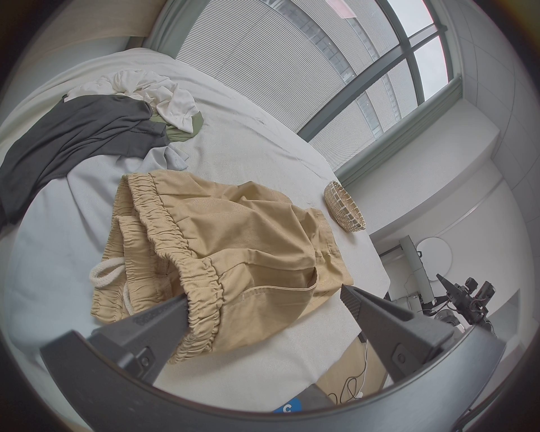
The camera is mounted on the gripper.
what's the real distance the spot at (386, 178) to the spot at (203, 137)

219 cm

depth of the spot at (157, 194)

13 cm

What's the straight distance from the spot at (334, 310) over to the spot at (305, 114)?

158 cm

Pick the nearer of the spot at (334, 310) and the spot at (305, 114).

the spot at (334, 310)

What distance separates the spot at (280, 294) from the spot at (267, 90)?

143 cm

